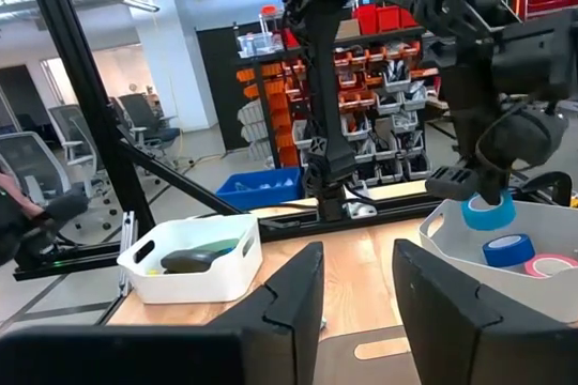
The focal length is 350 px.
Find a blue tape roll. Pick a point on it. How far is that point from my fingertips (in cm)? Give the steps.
Where the fingertips would meet: pixel (357, 252), depth ~ 10.9 cm
Blue tape roll: pixel (508, 250), depth ~ 45.3 cm
Forward = object depth - fingertip depth = 45.3 - 10.9 = 34.4 cm
Right of the fingertips ~ 23.4 cm
Down from the fingertips ~ 5.6 cm
Straight-line distance = sqrt(forward**2 + right**2 + down**2) = sqrt(34.4**2 + 23.4**2 + 5.6**2) = 42.0 cm
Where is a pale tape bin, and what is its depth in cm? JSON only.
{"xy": [563, 229], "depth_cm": 45.0}
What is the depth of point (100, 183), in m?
3.46
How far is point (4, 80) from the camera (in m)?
4.19
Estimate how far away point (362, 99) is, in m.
2.14
